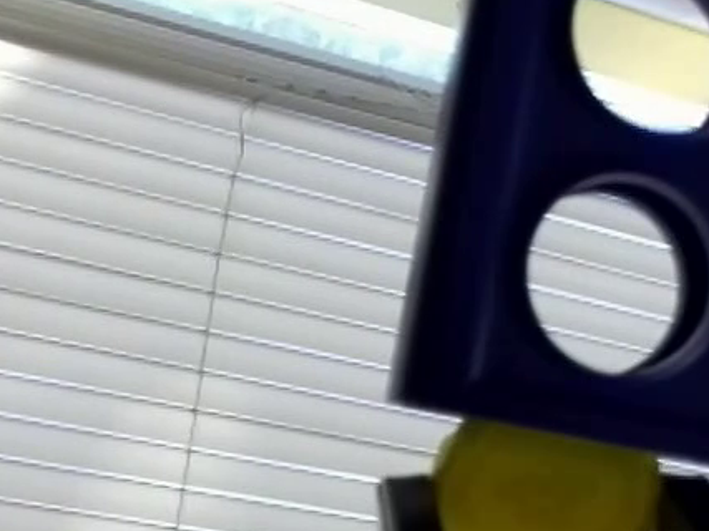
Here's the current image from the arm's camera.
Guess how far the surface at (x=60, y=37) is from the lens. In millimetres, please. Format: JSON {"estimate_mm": 628}
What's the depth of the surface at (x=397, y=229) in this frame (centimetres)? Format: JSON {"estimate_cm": 67.6}
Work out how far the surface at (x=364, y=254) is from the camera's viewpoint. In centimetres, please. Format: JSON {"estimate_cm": 67.0}
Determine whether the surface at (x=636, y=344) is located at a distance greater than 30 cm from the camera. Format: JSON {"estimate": true}
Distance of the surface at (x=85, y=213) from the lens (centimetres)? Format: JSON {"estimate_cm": 62.6}
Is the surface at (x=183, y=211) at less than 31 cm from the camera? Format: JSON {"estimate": false}
